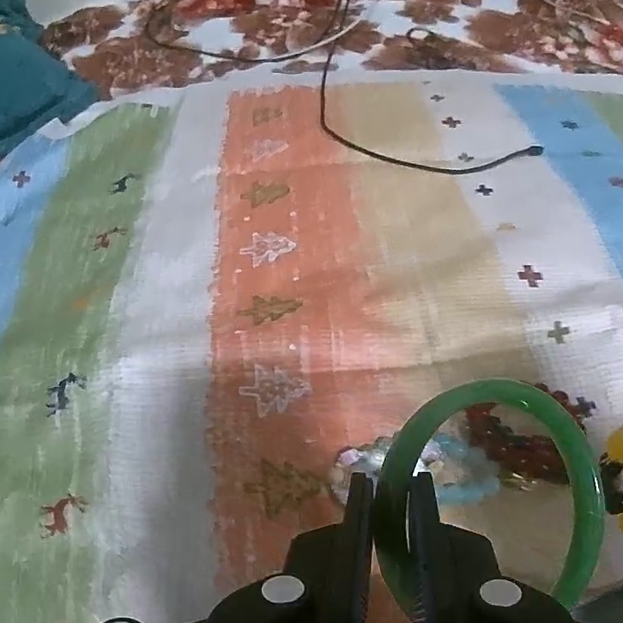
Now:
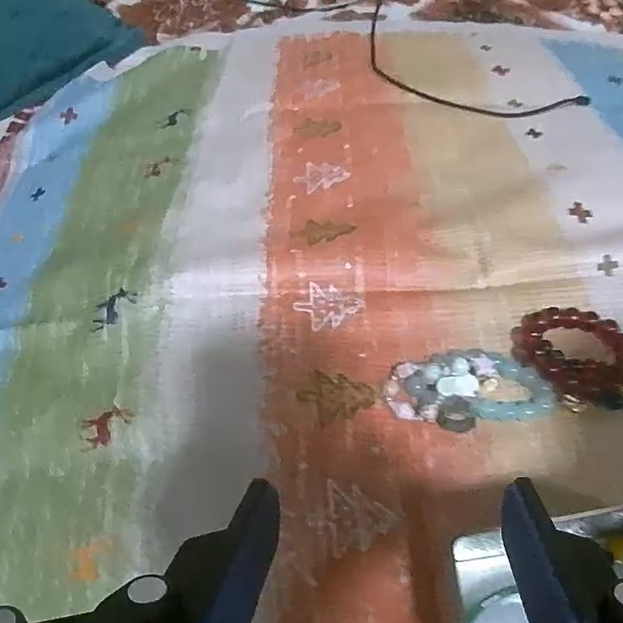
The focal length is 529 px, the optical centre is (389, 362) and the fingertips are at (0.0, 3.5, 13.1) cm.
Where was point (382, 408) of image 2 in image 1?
[328, 497]
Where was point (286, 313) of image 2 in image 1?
[232, 399]
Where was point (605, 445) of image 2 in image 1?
[553, 524]
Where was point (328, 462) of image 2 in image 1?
[275, 554]
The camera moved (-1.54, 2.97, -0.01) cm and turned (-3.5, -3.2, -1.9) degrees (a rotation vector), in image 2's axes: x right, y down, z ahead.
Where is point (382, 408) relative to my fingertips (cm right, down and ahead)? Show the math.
In image 1: (328, 497)
Lens distortion: too large to triangulate
Estimated depth ~ 28.0 cm
Right of the camera = (x - centre x) * depth / focal length = (382 - 389) * 28.0 / 529 = -0.4 cm
Down from the camera = (y - centre y) * depth / focal length = (408 - 362) * 28.0 / 529 = 2.4 cm
Offset = (right, down, depth) - fingertips = (-0.4, 2.4, 28.0) - (0.0, 3.5, 13.1) = (-0.4, -1.1, 14.9) cm
Between the fingers? no
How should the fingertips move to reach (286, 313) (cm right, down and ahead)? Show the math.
In image 1: (232, 399)
Lens distortion: small
With the camera's turn undone = (232, 399) rotated by (3.5, 3.2, 1.9) degrees = (263, 362)
Shift in y = 362 - 313 = 49 px
Pixels from centre = 362 - 362 = 0 px
Depth = (focal length * move down - pixels from centre * move ahead) / shift = (529 * 2.97 - 0 * (-0.01)) / 49 = (1571.13 - 0) / 49 = 1571.13 / 49 = 32.1 cm
Right of the camera = (x - centre x) * depth / focal length = (286 - 389) * 32.1 / 529 = -6.3 cm
Down from the camera = (y - centre y) * depth / focal length = (313 - 362) * 32.1 / 529 = -3.0 cm
Offset = (right, down, depth) - fingertips = (-6.3, -3.0, 32.1) - (0.0, 3.5, 13.1) = (-6.3, -6.5, 19.0) cm
Between the fingers? no
